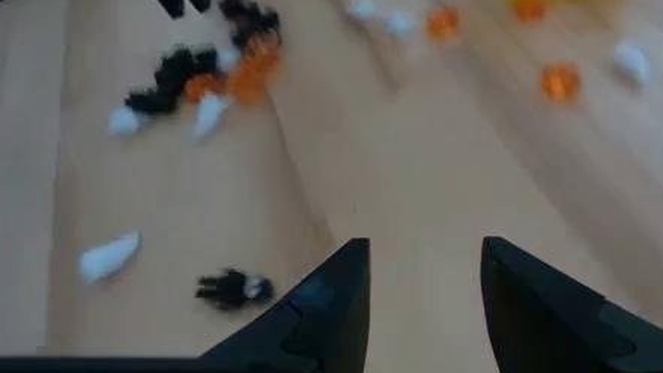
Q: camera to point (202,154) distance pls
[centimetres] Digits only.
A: 30.3
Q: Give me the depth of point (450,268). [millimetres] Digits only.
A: 226
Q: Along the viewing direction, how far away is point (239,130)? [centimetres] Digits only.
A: 30.9
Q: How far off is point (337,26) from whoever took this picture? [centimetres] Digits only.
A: 35.8
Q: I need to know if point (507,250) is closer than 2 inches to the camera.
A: Nope.
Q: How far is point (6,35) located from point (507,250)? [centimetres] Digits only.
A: 47.6
